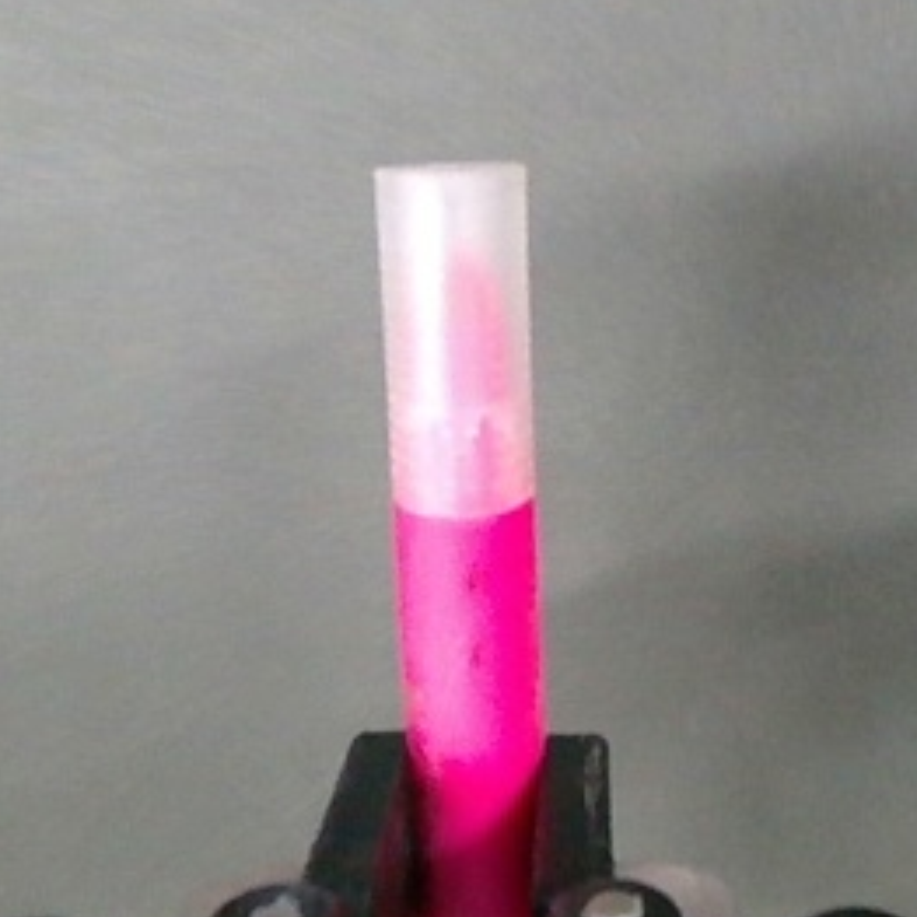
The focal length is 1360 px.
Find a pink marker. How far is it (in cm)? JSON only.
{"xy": [453, 222], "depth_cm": 14.0}
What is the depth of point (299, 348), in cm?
23.3
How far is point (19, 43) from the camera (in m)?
0.225
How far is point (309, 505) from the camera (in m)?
0.239
